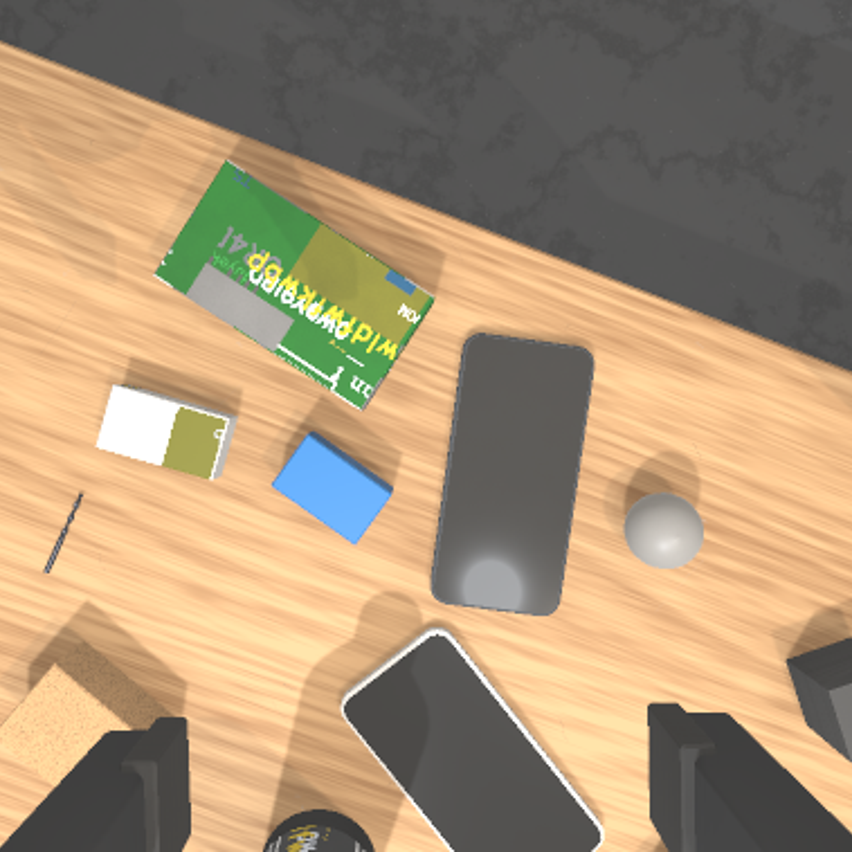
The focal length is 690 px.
[request] With 10 centimeters more along my pointing direction, would I still be short of the phone near [511, 475]?
(A) Yes
(B) No
[reply] A
[request] so is the phone near [511, 475] left of the tool tip or what
(A) No
(B) Yes
[reply] A
[request] Calculate the gripper-frame translation, excluding approach, that aligns the gripper with the box near [295, 286].
(A) right 5.9 centimeters; up 12.6 centimeters
(B) right 5.9 centimeters; down 12.6 centimeters
(C) left 5.9 centimeters; up 12.6 centimeters
(D) left 5.9 centimeters; down 12.6 centimeters
[reply] C
[request] In this image, how far are the gripper's fingertips from the drill bit?
(A) 31.7 centimeters
(B) 18.8 centimeters
[reply] A
[request] would 10 centimeters of forward travel leave the gripper short of the box near [75, 713]
(A) No
(B) Yes
[reply] B
[request] Which direction, left or right, aligns the end effector with the block near [333, 486]?
(A) left
(B) right
[reply] A
[request] What is the depth value of the box near [295, 286]?
(A) 120.6 centimeters
(B) 34.2 centimeters
(C) 64.2 centimeters
[reply] B
